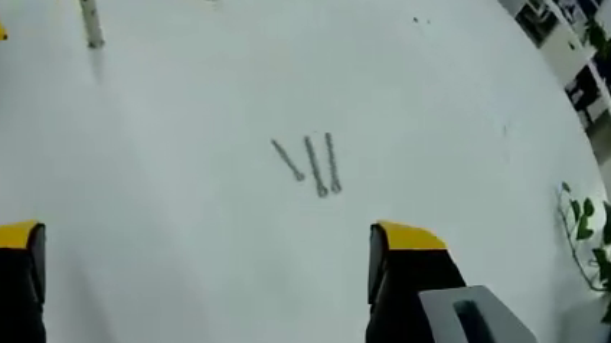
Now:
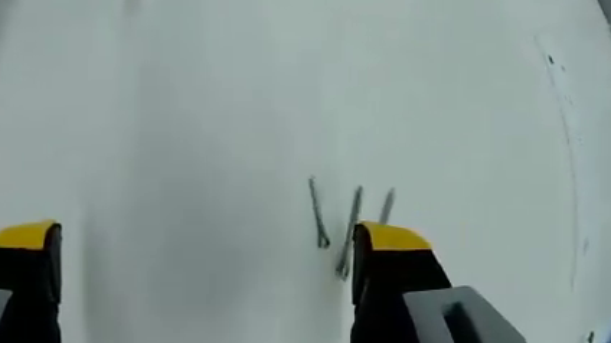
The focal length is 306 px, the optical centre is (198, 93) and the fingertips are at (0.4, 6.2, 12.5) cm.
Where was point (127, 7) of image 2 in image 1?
[94, 67]
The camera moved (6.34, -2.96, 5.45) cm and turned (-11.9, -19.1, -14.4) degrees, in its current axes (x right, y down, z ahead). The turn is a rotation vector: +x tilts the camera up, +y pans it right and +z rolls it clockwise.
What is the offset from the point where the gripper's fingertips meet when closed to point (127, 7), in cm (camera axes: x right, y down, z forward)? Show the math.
In image 1: (94, 67)
Lens distortion: small
Without the rotation = (94, 67) rotated by (11.9, 19.1, 14.4) degrees = (214, -9)
Parallax in x = 214 − 127 = 87 px
Pixels from centre = 214 − 198 = 16 px
Depth = (focal length × move right − pixels from centre × move ahead) ÷ parallax = (306 × 6.34 − 16 × 5.45) ÷ 87 = (1940.04 − 87.2) ÷ 87 = 1852.84 ÷ 87 = 21.3 cm
Right of the camera ≈ -5.1 cm
Down from the camera ≈ -6.2 cm
From the fingertips = (right, down, depth) − fingertips = (-5.1, -6.2, 21.3) − (0.4, 6.2, 12.5) = (-5.5, -12.4, 8.8) cm
Between the fingers? no
